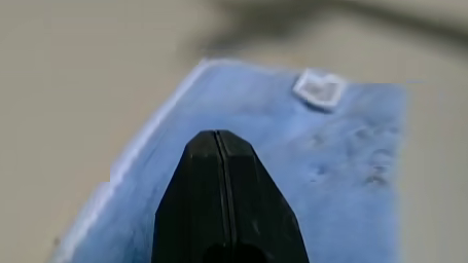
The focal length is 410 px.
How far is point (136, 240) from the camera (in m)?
0.157
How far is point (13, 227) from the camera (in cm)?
16.2
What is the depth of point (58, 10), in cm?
28.4
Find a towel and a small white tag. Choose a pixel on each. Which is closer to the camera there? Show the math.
Towel: pixel (330, 160), depth ≈ 20.0 cm
Small white tag: pixel (321, 89), depth ≈ 23.7 cm
Compare the depths: 20.0 < 23.7
Answer: towel
